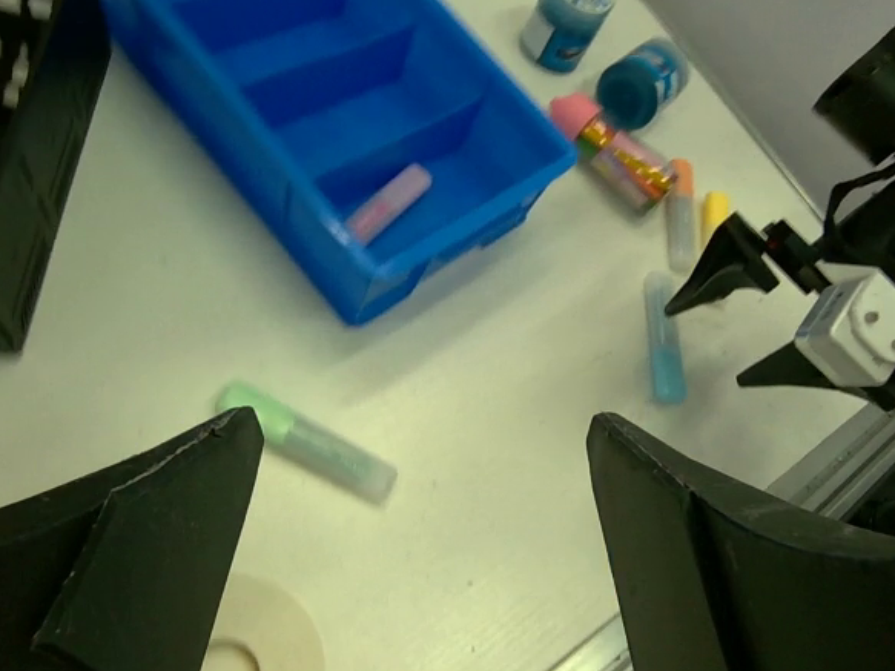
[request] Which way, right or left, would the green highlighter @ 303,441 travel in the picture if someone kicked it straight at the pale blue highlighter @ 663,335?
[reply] right
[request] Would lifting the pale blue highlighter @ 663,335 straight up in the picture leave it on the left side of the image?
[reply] no
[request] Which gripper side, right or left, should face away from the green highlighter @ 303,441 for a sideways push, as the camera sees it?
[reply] right
